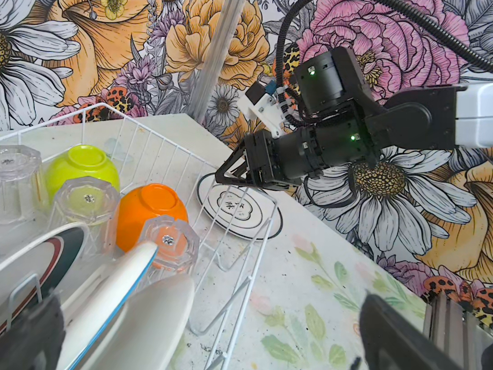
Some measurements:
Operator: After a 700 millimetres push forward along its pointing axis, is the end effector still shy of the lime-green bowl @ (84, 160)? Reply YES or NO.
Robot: NO.
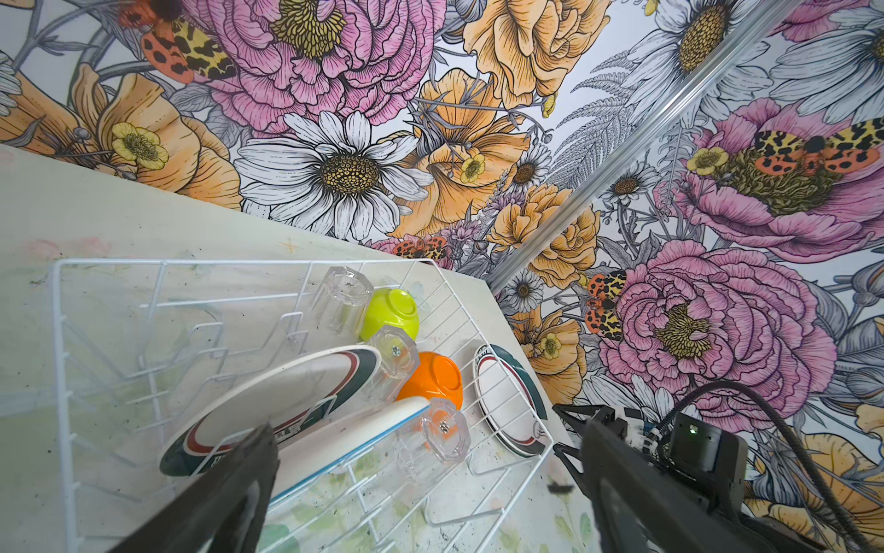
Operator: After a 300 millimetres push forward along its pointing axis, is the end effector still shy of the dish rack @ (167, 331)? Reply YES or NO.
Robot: NO.
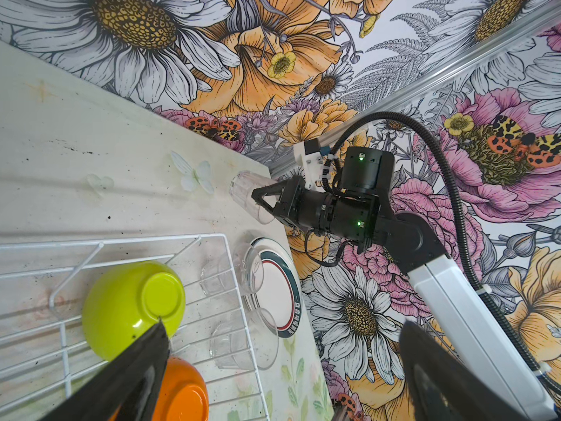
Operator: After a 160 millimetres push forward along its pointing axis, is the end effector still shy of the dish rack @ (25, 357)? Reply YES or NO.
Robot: NO.
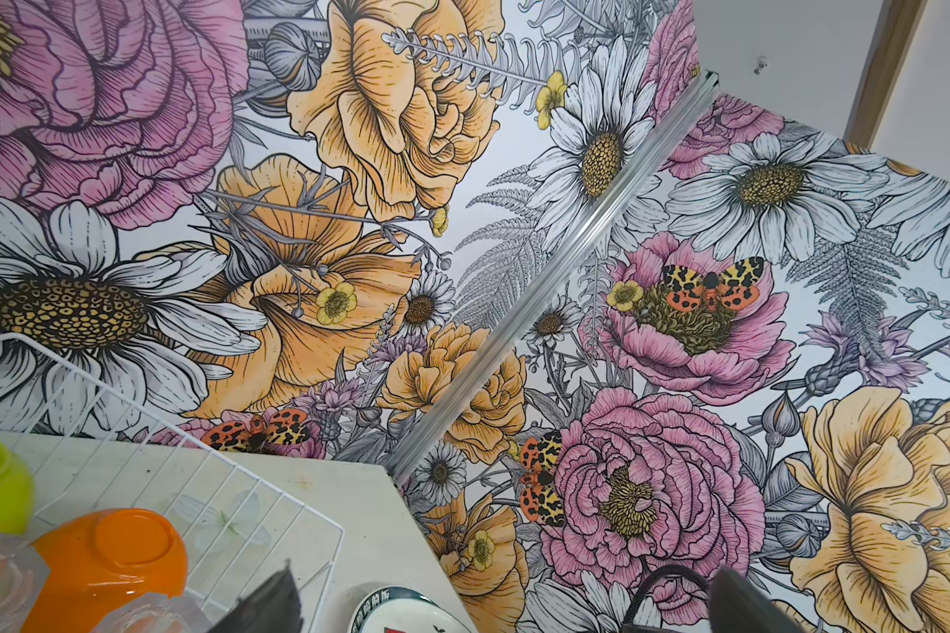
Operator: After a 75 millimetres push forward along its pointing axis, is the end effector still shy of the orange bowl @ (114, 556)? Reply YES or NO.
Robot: YES.
